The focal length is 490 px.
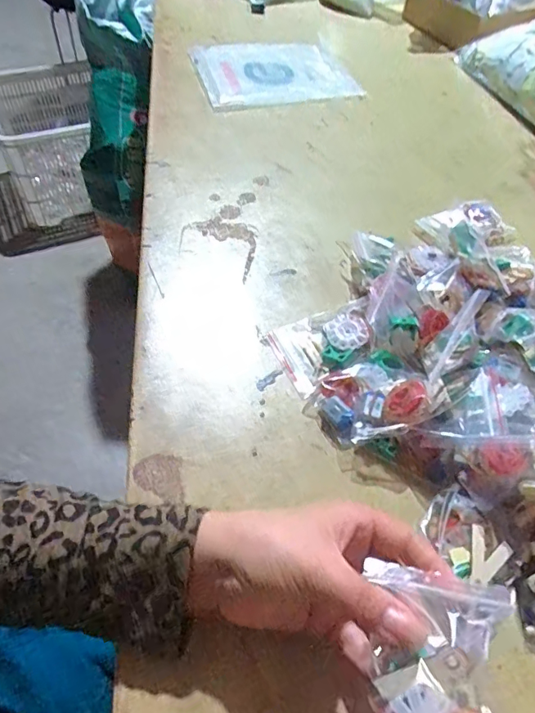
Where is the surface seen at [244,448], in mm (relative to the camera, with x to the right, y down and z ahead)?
(-19, 77, 407)

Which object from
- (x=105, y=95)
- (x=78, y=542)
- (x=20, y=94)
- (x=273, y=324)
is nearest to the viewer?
(x=78, y=542)

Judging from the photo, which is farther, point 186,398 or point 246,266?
point 246,266

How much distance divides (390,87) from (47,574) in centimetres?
83.9

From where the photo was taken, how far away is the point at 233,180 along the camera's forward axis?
625 mm

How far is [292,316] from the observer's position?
495 mm

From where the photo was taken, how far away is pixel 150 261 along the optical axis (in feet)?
1.74

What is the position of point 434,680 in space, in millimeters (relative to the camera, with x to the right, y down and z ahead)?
(80, 155, 233)

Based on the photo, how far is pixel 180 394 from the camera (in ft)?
1.43

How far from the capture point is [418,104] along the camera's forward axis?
76.5 centimetres

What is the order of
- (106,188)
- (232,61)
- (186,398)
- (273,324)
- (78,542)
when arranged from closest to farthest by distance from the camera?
(78,542) → (186,398) → (273,324) → (232,61) → (106,188)

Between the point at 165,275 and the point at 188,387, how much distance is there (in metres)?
0.15

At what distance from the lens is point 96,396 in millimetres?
1329

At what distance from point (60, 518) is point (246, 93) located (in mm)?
682

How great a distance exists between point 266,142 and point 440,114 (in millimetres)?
287

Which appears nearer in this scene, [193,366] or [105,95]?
[193,366]

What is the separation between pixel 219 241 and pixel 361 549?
0.38 m

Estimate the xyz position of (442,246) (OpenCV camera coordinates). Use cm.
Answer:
(19.3, -12.2, 54.1)

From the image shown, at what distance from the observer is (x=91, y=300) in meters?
1.48

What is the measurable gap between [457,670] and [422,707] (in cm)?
2.5

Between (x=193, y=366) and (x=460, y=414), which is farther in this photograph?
(x=193, y=366)

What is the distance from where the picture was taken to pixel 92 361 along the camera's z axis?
1.37m

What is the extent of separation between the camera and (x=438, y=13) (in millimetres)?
873
